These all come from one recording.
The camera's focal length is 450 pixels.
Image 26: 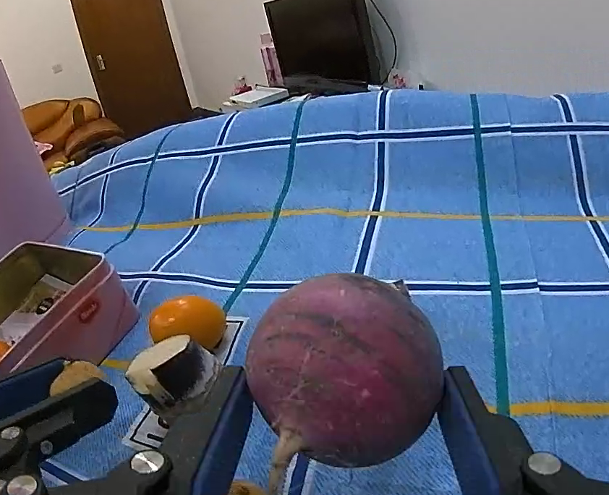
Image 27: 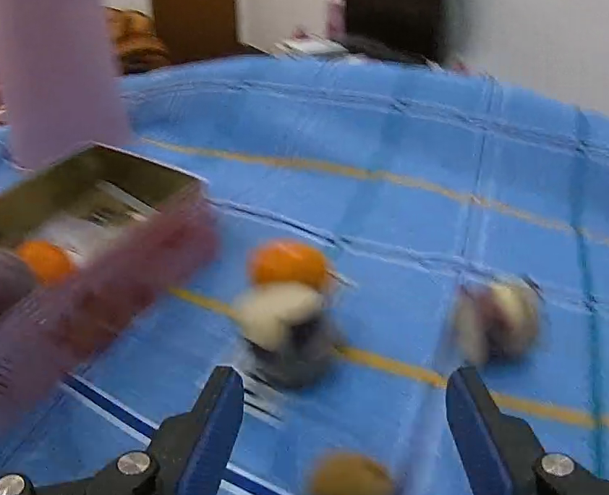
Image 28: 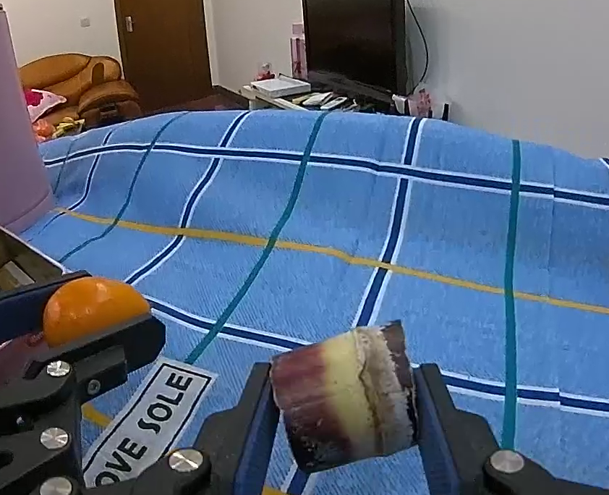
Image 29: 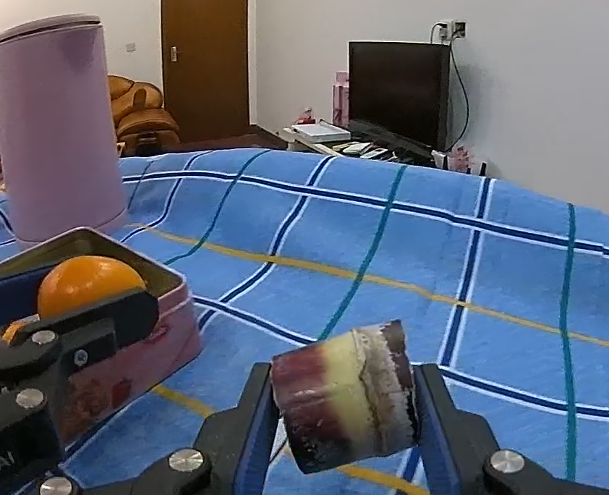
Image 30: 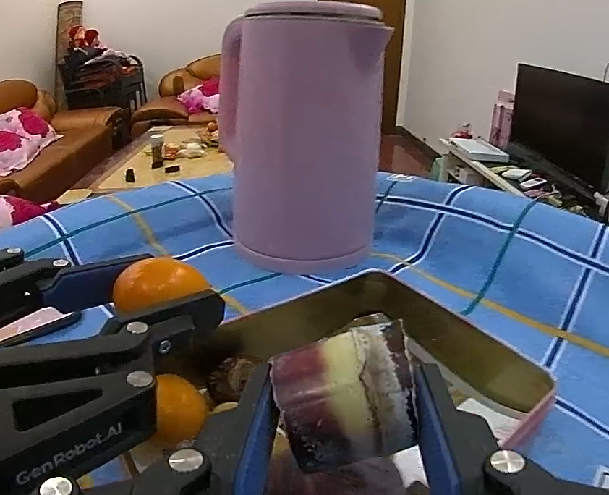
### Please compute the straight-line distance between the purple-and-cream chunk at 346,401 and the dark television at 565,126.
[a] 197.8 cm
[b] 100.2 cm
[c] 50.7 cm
a

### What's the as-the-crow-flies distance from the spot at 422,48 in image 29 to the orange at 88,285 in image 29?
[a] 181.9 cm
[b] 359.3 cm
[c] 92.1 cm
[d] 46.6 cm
a

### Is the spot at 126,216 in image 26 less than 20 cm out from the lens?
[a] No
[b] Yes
a

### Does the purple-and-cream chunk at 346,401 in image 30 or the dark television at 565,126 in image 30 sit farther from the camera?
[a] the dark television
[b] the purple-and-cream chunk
a

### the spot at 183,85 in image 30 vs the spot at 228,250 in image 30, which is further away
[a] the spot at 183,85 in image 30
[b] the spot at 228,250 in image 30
a

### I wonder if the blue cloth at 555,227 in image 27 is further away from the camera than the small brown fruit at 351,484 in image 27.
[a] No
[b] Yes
b

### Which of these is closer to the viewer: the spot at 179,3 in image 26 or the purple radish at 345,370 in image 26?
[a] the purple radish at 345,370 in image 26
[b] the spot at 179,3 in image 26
a

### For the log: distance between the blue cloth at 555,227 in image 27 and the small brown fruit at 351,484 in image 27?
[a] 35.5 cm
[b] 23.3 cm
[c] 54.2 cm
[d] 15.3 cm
b

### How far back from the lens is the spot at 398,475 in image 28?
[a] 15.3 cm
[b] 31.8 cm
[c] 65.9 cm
a

